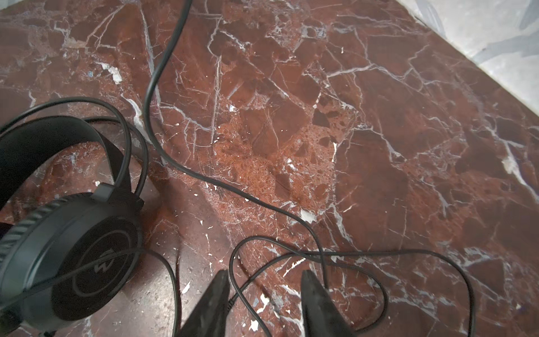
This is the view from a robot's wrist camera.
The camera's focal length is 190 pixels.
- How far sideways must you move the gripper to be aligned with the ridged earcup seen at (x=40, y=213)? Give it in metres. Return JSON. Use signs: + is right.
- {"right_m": -0.168}
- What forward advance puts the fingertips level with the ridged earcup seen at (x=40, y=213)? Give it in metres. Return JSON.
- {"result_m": 0.055}
